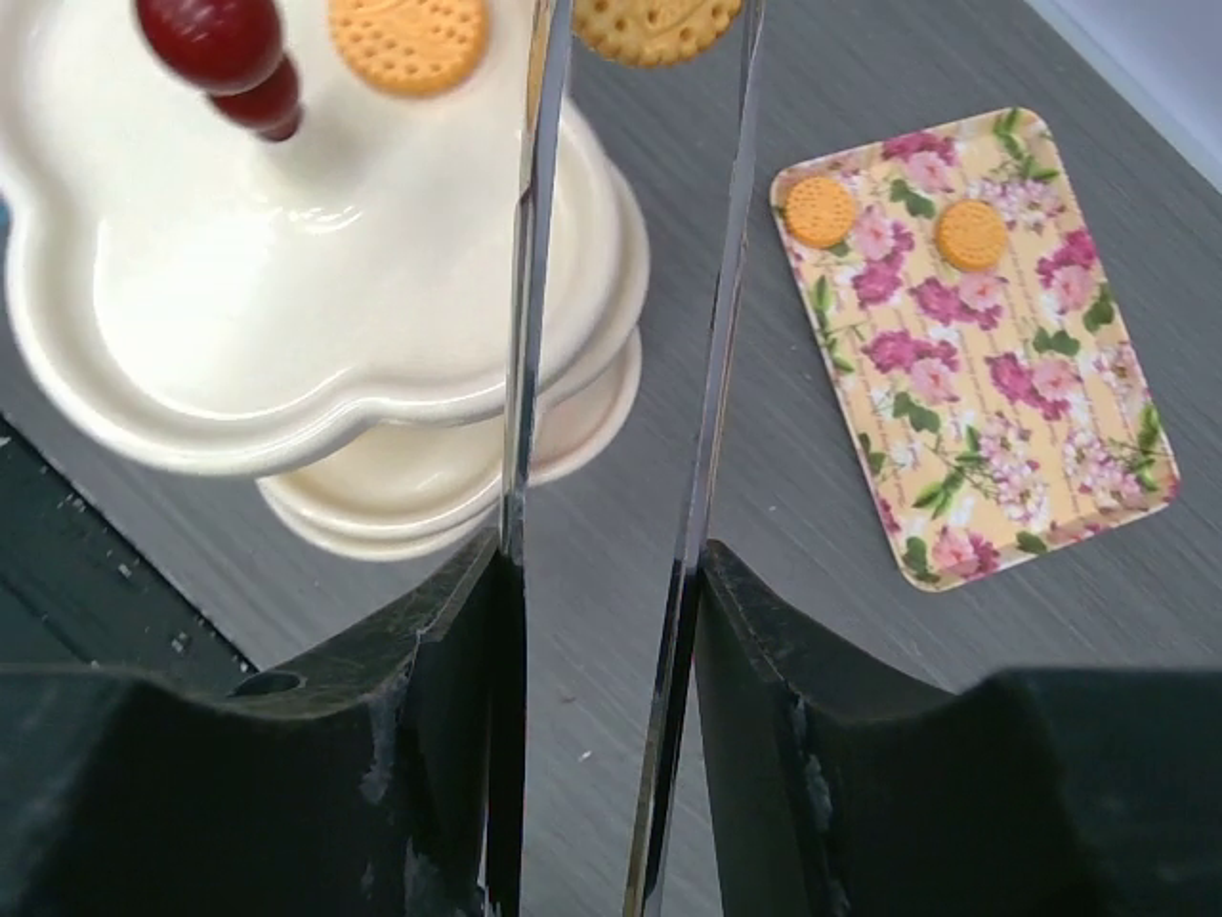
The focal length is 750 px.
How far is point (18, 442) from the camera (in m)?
0.437
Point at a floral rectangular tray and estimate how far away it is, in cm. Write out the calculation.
Position in the image: (995, 396)
Edge pixels: (901, 135), (1049, 549)
Size in pixels = √((1049 - 901)² + (549 - 135)²) = 440 px
Physical size ≈ 29.6 cm
Distance = focal length × physical size / size in pixels = 750 × 29.6 / 440 = 50.5 cm
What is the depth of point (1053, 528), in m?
0.499
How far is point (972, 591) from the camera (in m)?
0.492
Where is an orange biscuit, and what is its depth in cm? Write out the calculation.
Position in the image: (821, 209)
Edge pixels: (785, 212), (856, 212)
Size in pixels = 856 - 785 = 71 px
Physical size ≈ 4.8 cm
Distance = focal length × physical size / size in pixels = 750 × 4.8 / 71 = 50.7 cm
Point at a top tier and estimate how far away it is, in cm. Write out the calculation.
Position in the image: (231, 300)
Edge pixels: (12, 236), (510, 236)
Size in pixels = 510 - 12 = 498 px
Physical size ≈ 14.1 cm
Distance = focal length × physical size / size in pixels = 750 × 14.1 / 498 = 21.2 cm
